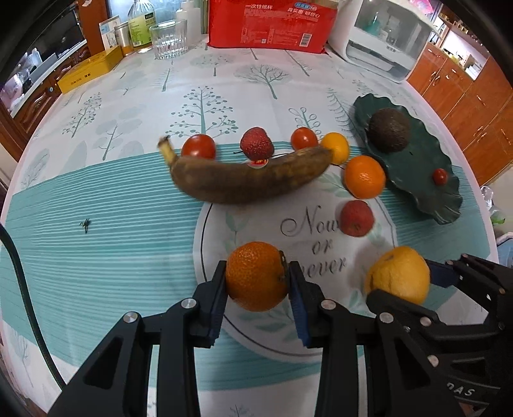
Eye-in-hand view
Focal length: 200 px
<question>How far back from the lens is the smaller orange mandarin at (254, 275)? (in millimetres)</question>
<answer>95</answer>
<question>Estimate the smaller orange mandarin at (254, 275)'s real width, not how big it looks in the image. (in millimetres)</question>
<answer>33</answer>
